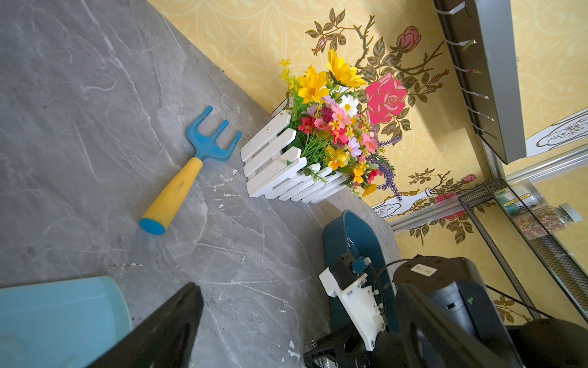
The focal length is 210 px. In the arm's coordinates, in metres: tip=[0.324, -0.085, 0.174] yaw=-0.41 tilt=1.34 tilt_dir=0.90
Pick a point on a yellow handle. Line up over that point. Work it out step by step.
Yellow handle: at (156, 220)
Spot straight below the gripper: (155, 337)
Error right in the picture ≈ -0.044 m
Error up in the picture ≈ 0.081 m
Picture right, in the arm's axes = (cos(yaw), sin(yaw)) = (cos(-0.41), sin(-0.41)) = (0.917, -0.399)
Picture up, in the arm's axes = (-sin(yaw), cos(yaw)) = (0.399, 0.917)
Move = error right × picture right + error up × picture up = -0.044 × (0.917, -0.399) + 0.081 × (0.399, 0.917) = (-0.008, 0.092) m
Target = tip + move = (0.324, -0.085) + (-0.008, 0.092) = (0.316, 0.007) m
Distance to move = √((-0.008)² + 0.092²) = 0.092 m
Lined up before the move (within 0.02 m)? 0.092 ≥ 0.02, so no
